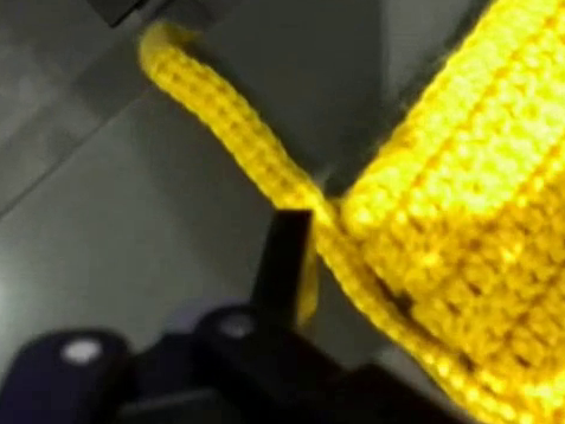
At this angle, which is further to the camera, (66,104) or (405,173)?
(66,104)

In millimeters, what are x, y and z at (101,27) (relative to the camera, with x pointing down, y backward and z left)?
(-265, -1271, 256)

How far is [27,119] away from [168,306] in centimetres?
108.7

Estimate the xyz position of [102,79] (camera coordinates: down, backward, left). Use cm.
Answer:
(-19.1, -127.7, 25.4)

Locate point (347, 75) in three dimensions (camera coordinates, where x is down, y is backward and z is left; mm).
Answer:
(-42, -264, -20)

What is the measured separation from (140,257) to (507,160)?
122 millimetres

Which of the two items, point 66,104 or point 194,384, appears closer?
point 194,384

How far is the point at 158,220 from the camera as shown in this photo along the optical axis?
0.282 metres

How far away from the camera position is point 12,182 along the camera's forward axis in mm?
1320

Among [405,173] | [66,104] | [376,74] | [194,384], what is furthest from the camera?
[66,104]

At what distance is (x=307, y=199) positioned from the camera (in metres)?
0.258

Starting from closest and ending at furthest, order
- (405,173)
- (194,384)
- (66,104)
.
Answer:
(194,384) → (405,173) → (66,104)

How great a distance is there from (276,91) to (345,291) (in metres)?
0.066

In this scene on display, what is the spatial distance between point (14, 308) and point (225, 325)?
0.196 m

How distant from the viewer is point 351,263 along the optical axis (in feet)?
0.823

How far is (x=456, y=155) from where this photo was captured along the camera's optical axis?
0.232m

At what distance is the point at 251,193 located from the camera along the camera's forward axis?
274 mm

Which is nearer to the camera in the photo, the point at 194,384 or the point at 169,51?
the point at 194,384

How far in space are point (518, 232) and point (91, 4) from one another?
108.8 centimetres

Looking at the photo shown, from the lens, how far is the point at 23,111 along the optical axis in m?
1.307

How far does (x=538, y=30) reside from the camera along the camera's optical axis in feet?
0.753

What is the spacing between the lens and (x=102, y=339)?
0.114 m

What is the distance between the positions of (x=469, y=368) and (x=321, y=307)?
52 mm
